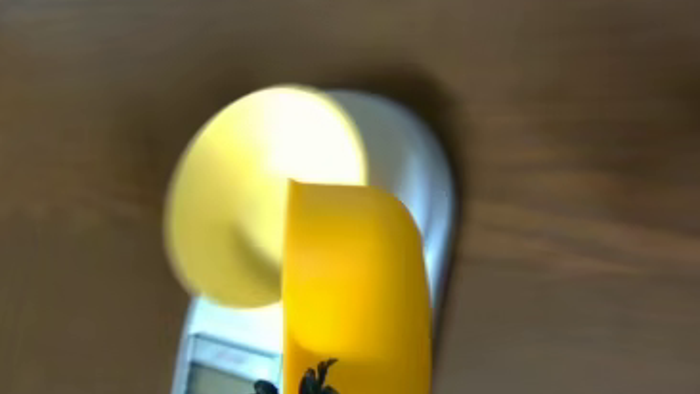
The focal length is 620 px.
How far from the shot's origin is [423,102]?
0.386 m

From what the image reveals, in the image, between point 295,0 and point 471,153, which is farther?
point 295,0

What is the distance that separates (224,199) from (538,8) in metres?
0.210

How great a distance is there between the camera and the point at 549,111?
0.349 meters

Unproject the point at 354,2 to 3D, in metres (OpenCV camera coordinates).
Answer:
(0.002, -0.133, 0.434)

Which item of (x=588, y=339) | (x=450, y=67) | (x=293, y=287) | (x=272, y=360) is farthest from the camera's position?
(x=450, y=67)

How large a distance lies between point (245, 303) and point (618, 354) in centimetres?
17.8

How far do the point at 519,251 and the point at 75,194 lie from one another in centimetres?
36.9

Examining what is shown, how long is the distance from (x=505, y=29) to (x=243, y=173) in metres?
0.173

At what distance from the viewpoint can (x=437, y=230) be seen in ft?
1.076

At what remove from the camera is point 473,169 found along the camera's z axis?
0.358 metres

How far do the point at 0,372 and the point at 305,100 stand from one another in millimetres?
374

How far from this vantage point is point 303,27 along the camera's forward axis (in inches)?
17.65

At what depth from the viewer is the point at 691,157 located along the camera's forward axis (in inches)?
12.30

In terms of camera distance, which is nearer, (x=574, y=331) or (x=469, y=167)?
(x=574, y=331)

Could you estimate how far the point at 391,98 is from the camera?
396 millimetres

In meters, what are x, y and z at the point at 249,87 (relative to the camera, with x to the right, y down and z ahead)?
(-0.075, -0.081, 0.454)

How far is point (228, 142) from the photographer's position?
346mm

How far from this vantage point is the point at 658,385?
288 mm

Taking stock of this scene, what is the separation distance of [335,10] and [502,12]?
116mm

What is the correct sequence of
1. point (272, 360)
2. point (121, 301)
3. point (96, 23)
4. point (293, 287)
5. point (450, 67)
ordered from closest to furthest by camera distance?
point (293, 287) < point (272, 360) < point (450, 67) < point (121, 301) < point (96, 23)

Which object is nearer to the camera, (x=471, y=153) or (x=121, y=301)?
(x=471, y=153)

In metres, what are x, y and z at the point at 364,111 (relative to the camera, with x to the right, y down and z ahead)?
(0.007, -0.047, 0.353)
